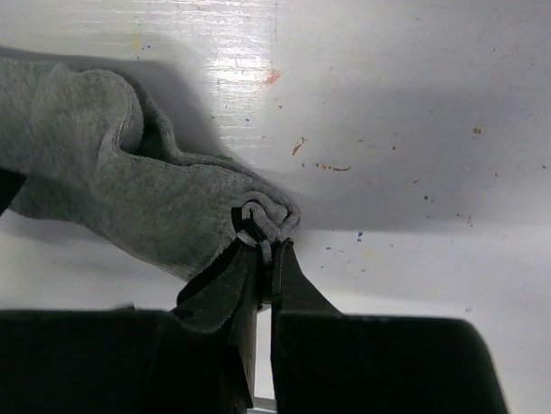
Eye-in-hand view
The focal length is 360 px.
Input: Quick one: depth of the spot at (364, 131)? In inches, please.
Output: 5.0 inches from the camera.
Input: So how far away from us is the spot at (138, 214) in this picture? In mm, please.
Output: Looks like 154 millimeters.
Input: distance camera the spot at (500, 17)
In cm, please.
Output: 9.9 centimeters from the camera.
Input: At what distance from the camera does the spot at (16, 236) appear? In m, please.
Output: Depth: 0.193 meters.
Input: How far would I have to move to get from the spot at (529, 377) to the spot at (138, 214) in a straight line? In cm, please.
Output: The distance is about 23.9 centimeters.
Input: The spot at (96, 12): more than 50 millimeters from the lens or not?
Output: Yes.
